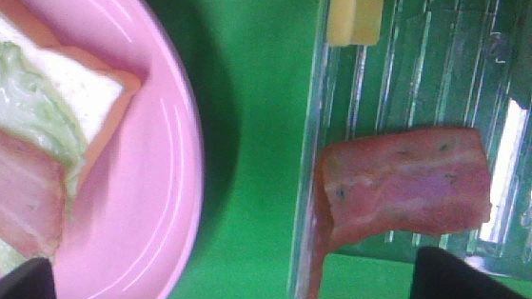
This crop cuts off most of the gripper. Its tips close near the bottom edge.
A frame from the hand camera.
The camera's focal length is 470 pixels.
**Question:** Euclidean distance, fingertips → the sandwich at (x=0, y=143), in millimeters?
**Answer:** 123 millimeters

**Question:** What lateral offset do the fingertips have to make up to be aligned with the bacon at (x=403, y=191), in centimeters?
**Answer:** Right: 7.3 centimeters

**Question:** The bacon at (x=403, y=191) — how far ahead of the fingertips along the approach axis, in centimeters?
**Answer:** 7.4 centimeters

